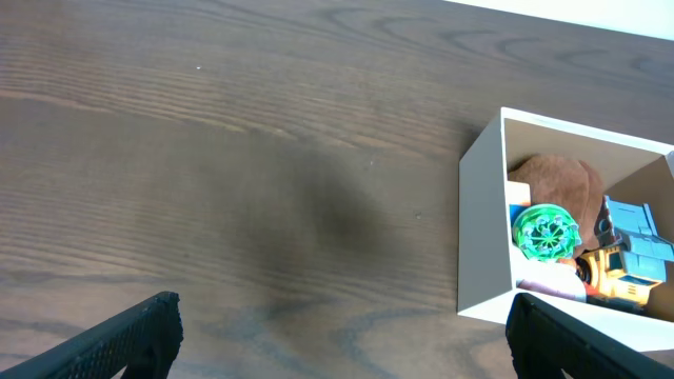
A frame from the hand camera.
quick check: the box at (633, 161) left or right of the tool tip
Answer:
Right, no doubt.
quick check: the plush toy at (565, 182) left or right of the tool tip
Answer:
Right, no doubt.
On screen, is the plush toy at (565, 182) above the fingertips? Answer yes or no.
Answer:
Yes.
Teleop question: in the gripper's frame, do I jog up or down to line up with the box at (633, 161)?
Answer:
In the tool frame, pointing straight at the box at (633, 161) requires the gripper to move down.
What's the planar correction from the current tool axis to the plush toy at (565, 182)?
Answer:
You'd move 217 millimeters to the right and 65 millimeters down.
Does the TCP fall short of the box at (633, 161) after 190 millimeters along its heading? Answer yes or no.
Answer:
yes
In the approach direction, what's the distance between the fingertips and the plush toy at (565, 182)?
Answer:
Estimated 226 millimeters.
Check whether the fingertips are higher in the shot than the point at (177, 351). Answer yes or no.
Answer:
Yes.
